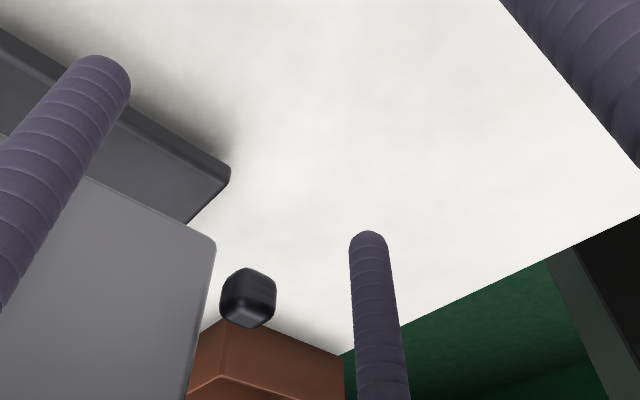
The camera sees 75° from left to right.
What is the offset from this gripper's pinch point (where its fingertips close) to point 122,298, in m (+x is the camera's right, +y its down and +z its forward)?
(-0.067, 0.063, 0.003)

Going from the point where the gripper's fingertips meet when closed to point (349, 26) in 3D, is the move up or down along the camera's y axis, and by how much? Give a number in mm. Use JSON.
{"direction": "up", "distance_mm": 48}

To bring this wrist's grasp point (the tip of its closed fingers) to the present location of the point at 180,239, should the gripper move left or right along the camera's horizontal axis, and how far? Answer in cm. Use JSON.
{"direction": "left", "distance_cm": 5.8}

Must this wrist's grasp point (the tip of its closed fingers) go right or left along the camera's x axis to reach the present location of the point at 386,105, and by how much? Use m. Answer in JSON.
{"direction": "right", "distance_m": 0.034}

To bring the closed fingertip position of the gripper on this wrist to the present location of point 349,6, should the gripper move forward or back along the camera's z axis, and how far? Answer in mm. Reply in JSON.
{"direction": "forward", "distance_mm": 42}

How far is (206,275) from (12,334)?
0.068m

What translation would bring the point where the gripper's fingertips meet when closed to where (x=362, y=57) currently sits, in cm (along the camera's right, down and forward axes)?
(2.0, -3.8, 5.9)

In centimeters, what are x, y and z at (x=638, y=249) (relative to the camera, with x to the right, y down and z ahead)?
(56.3, 8.7, 73.6)

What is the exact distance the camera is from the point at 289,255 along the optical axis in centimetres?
30.5

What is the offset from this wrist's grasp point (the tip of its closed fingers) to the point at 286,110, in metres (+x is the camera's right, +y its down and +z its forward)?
(-0.018, -0.017, 0.079)

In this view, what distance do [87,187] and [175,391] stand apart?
0.080m

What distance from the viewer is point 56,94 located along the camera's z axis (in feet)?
0.335

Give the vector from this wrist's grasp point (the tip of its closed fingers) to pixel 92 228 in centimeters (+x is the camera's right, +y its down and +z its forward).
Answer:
(-8.1, 3.9, 0.9)

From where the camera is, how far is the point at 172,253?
0.539 feet

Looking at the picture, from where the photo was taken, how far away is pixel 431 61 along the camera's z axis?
0.651ft

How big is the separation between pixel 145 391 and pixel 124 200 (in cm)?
7.1

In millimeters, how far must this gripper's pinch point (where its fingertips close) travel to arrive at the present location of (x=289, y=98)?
79

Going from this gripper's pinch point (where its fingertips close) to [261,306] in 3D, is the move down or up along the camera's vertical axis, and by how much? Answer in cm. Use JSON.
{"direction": "down", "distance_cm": 6.9}

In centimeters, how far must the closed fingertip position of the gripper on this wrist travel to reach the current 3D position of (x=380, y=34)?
7.4

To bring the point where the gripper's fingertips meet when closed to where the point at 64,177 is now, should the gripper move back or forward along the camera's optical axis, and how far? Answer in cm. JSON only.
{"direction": "back", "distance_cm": 4.7}
